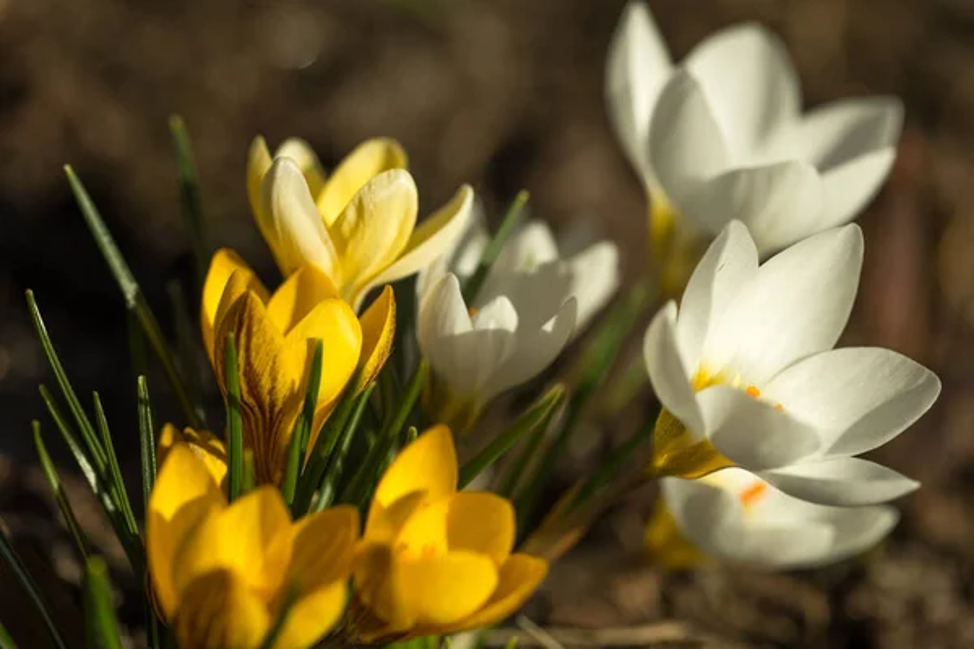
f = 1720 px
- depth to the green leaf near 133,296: 11.8 inches
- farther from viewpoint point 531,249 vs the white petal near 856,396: point 531,249
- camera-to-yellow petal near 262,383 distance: 10.5 inches
